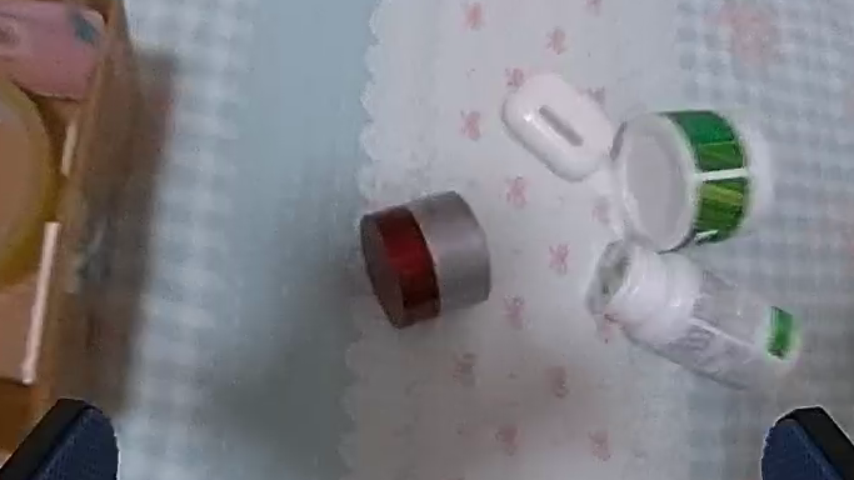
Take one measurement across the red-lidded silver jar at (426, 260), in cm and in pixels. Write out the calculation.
Actual span ≈ 4.2 cm
Edges: (408, 201), (444, 314)
Span in pixels = √((444 - 408)² + (314 - 201)²) = 119 px
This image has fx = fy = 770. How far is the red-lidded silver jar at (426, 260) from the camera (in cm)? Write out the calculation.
Depth = focal length × actual span / span in pixels = 770 × 4.2 / 119 = 27.2 cm
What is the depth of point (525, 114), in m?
0.328
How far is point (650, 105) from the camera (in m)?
0.347
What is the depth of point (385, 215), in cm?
26.5
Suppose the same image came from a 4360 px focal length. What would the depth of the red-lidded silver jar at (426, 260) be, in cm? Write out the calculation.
Depth = focal length × actual span / span in pixels = 4360 × 4.2 / 119 = 153.9 cm
